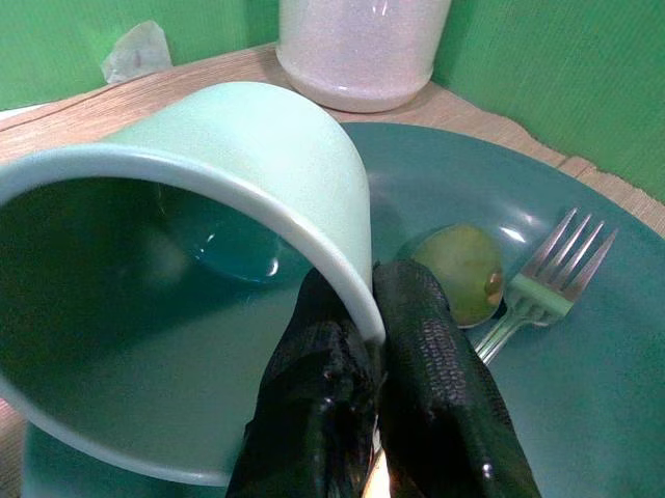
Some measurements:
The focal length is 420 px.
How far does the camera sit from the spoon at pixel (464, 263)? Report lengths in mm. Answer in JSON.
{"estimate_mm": 150}

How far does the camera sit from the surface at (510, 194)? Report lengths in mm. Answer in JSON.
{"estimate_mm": 183}

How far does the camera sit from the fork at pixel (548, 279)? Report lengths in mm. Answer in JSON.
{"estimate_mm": 159}

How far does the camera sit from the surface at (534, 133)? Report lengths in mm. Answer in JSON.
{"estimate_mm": 254}

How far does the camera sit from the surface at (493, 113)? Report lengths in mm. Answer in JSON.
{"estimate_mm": 267}

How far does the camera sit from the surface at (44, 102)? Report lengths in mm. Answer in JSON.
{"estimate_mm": 232}

